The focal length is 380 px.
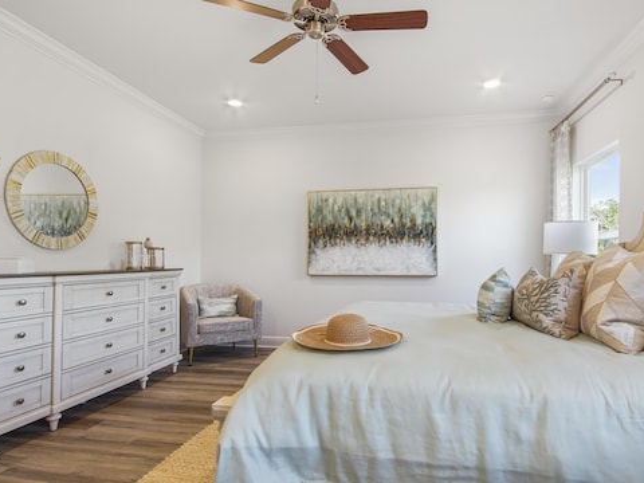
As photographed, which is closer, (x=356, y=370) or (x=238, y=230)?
(x=356, y=370)

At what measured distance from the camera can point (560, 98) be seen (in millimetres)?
3669

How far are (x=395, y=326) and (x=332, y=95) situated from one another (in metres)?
2.65

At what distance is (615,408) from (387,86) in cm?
316

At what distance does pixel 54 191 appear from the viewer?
3104 mm

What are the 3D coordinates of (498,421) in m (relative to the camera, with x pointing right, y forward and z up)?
(0.55, 1.15, -0.56)

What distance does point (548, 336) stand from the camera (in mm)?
1707

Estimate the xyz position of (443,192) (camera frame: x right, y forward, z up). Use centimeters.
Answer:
(142, 434, 57)

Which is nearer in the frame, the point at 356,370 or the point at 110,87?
the point at 356,370

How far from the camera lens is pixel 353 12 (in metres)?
2.45

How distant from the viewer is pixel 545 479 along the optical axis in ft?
3.63

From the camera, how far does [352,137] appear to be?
4.63 meters

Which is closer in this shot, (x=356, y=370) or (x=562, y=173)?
(x=356, y=370)

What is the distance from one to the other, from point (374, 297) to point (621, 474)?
3453mm

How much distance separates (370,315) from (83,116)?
2.95m

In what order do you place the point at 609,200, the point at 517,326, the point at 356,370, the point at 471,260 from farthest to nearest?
the point at 471,260 > the point at 609,200 > the point at 517,326 > the point at 356,370

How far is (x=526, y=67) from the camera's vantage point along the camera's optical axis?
3098 millimetres

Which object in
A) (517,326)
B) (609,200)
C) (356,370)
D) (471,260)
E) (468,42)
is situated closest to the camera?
(356,370)

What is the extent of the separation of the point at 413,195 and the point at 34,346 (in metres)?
3.64

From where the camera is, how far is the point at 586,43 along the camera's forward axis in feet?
8.88

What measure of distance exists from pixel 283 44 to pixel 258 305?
9.44 ft

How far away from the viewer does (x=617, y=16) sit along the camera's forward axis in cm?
238

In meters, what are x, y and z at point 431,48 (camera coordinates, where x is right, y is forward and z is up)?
(0.84, 2.86, 1.47)
